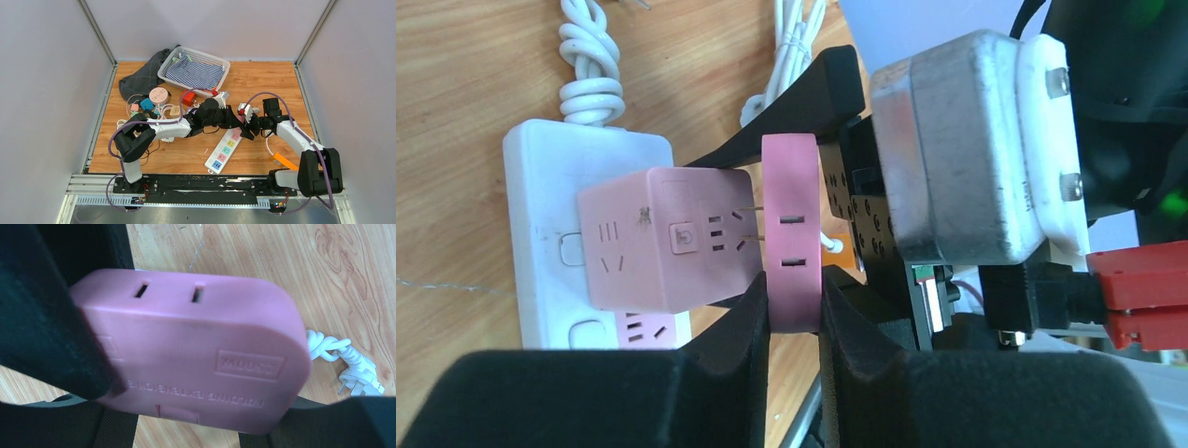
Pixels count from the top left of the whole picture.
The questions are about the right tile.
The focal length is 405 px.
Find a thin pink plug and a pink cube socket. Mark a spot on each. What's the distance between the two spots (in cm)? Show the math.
Thin pink plug: pixel (793, 187), depth: about 12.0 cm
Pink cube socket: pixel (662, 238), depth: about 15.7 cm
Difference in the image plane: about 5.4 cm
Depth difference = 15.7 - 12.0 = 3.7 cm
Total distance = sqrt(difference in the image plane^2 + depth difference^2) = sqrt(5.4^2 + 3.7^2) = 6.5 cm
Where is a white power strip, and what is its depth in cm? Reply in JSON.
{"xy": [546, 187], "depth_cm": 18.0}
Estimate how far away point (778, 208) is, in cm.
12.0
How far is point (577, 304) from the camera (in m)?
0.186
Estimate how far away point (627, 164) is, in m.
0.211
